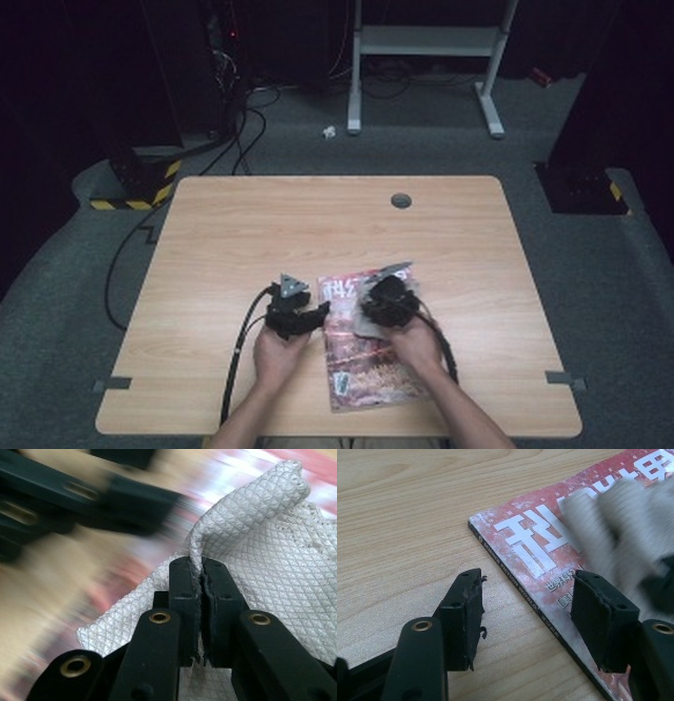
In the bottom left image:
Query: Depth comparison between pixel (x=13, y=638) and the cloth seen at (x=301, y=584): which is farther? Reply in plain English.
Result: Looks like pixel (x=13, y=638).
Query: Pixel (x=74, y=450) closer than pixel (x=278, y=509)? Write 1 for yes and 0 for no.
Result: 0
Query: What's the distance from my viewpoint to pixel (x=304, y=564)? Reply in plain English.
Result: Pixel (x=304, y=564) sits about 10.2cm away.
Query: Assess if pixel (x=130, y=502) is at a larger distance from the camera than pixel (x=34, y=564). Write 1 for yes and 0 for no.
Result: 0
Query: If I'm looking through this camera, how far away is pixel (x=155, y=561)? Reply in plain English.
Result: The camera is 12.9cm from pixel (x=155, y=561).
